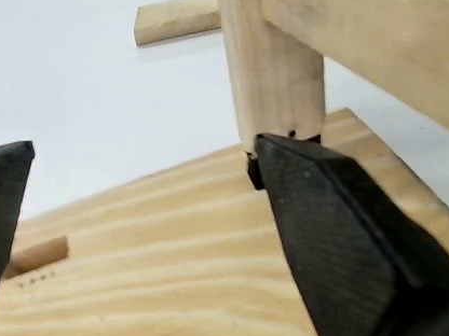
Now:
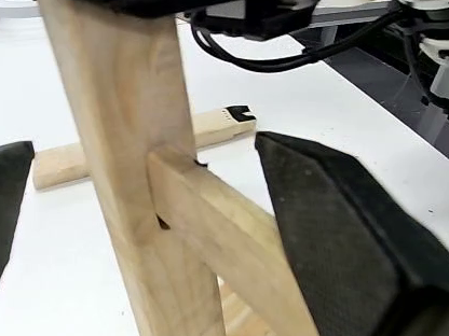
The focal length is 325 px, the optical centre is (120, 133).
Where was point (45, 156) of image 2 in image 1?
[147, 11]
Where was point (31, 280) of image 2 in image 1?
[125, 118]
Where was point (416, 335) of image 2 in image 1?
on the gripper
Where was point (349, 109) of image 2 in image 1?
out of view
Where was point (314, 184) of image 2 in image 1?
on the gripper
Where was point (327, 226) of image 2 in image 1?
on the gripper
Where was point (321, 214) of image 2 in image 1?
on the gripper
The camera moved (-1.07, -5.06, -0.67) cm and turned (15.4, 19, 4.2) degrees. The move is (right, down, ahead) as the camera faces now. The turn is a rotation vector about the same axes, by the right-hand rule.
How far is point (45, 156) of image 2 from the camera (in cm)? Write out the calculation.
In image 1: (147, 11)
Lens distortion: small
Without the rotation = (147, 11) rotated by (-15.4, -19, -4.2) degrees = (33, 104)
Disparity in y = 104 − 156 = -52 px
Pixels from centre = 104 − 133 = -29 px
Depth = (focal length × move down − pixels from centre × move ahead) / disparity = (325 × (-5.06) − (-29) × (-0.67)) / (-52) = (-1644.5 − 19.43) / (-52) = -1663.93 / (-52) = 32.0 cm
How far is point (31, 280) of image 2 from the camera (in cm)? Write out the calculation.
In image 1: (125, 118)
Lens distortion: small
Without the rotation = (125, 118) rotated by (-15.4, -19, -4.2) degrees = (14, 213)
Disparity in y = 213 − 280 = -67 px
Pixels from centre = 213 − 133 = 80 px
Depth = (focal length × move down − pixels from centre × move ahead) / disparity = (325 × (-5.06) − 80 × (-0.67)) / (-67) = (-1644.5 − (-53.6)) / (-67) = -1590.9 / (-67) = 23.7 cm
